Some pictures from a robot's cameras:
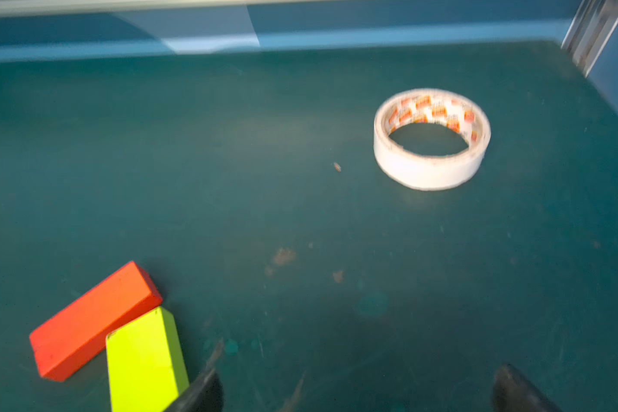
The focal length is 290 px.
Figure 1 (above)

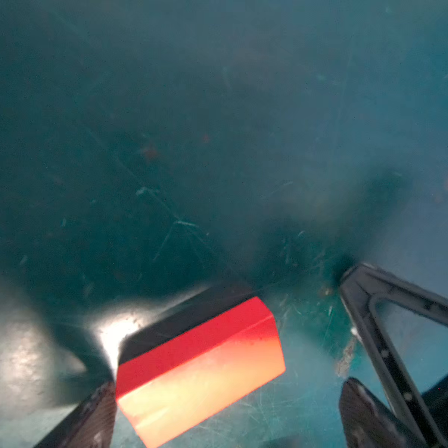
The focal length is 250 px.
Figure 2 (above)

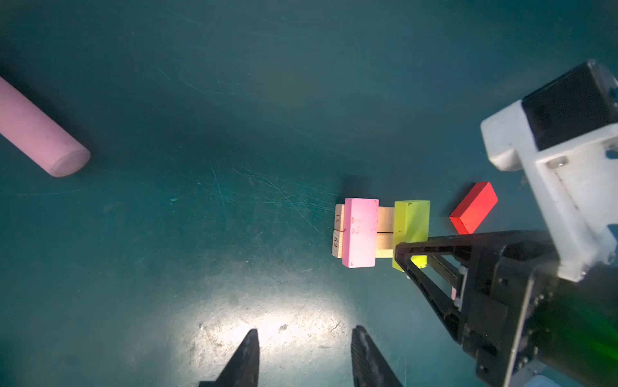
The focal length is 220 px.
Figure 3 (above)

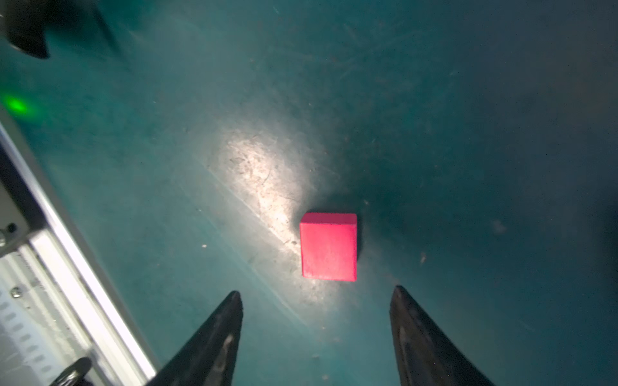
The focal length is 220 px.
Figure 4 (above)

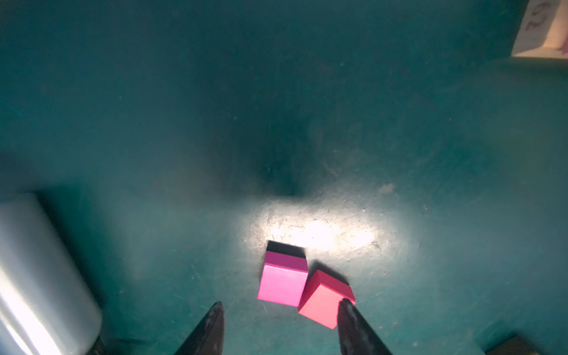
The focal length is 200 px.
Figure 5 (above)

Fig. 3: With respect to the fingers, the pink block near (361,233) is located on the right.
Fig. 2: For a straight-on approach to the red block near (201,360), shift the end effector 9mm left and 13mm up.
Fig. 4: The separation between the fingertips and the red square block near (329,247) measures 28mm.
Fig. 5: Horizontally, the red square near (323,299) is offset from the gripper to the right.
